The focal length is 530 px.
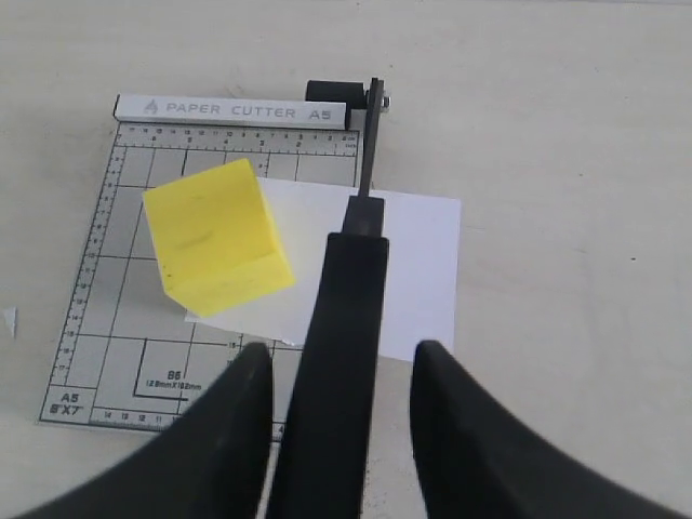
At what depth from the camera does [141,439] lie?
0.34 metres

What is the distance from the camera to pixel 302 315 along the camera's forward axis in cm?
32.0

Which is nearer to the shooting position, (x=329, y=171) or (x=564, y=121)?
(x=329, y=171)

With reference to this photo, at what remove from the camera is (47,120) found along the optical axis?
0.43 m

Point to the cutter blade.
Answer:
(344, 325)

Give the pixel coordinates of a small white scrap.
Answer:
(9,318)

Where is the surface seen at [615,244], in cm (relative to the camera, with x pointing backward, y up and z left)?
(-35.7, -0.5, -18.0)

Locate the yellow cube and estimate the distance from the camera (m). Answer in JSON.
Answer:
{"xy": [217, 237], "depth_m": 0.277}

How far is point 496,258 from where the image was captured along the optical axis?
1.183 ft

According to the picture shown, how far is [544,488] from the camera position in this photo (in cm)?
6.5

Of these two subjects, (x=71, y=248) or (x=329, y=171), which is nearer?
(x=329, y=171)

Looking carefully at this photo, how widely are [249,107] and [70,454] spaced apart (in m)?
0.25

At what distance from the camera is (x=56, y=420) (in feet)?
1.02

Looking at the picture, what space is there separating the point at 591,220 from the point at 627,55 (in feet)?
0.46

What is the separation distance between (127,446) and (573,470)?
33.2 cm

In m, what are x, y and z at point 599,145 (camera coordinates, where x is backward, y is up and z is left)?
(-0.383, 0.066, -0.181)

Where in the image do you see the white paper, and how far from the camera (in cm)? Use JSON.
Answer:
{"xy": [416, 271], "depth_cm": 33.1}

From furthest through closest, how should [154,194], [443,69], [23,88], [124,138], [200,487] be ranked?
[23,88] → [443,69] → [124,138] → [154,194] → [200,487]

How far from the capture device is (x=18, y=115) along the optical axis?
43.6 centimetres

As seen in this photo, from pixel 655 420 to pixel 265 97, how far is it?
34.6 cm

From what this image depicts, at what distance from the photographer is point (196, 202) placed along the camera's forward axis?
0.28 metres
